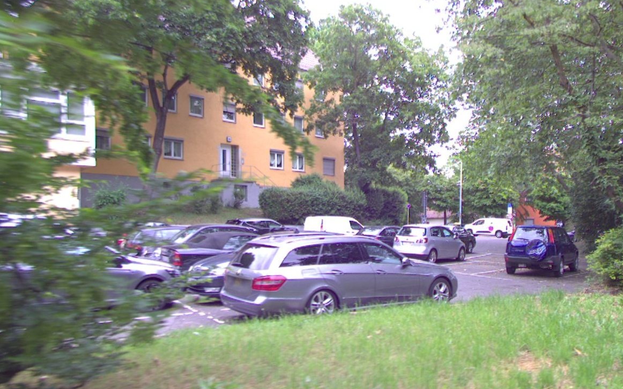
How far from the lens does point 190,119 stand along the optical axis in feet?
111

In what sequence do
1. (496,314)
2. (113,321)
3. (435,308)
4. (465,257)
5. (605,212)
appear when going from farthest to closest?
1. (605,212)
2. (465,257)
3. (113,321)
4. (435,308)
5. (496,314)

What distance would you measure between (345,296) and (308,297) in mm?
755

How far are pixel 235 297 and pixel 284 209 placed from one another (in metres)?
22.5

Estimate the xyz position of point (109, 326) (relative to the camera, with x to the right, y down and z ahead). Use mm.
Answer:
(-3191, 2023, 8470)

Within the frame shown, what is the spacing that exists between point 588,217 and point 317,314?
25.1 m

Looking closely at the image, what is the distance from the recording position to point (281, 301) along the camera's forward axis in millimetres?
8297

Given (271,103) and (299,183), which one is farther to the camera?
(299,183)

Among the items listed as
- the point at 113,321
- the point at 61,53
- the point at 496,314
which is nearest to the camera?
the point at 61,53

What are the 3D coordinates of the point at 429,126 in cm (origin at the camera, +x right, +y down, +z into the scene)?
(776, -433, 3512)

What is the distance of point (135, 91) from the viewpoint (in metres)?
5.63

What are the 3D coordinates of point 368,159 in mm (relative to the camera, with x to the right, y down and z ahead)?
(4330, -2486, 40327)

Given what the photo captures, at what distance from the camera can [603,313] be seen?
24.2 feet

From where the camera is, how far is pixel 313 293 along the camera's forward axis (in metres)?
8.63

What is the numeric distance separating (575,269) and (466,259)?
204 inches

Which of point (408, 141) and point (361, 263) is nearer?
point (361, 263)

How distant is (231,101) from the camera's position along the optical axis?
15.2 feet

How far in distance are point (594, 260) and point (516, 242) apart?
6.33 m

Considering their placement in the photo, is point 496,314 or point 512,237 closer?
point 496,314

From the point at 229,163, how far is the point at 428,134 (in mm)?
13371

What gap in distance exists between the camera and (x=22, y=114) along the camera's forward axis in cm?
221

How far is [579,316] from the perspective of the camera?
7.40 meters

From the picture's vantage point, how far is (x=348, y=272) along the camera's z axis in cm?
900
